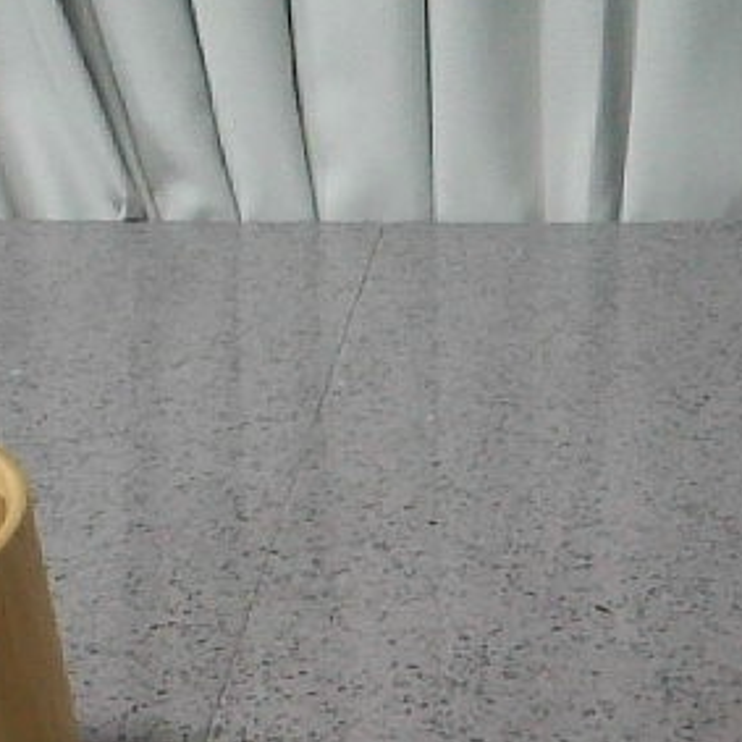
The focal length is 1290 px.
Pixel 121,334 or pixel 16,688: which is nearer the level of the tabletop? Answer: Pixel 121,334
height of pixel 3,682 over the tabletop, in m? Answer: 0.098 m
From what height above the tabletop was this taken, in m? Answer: 0.284 m
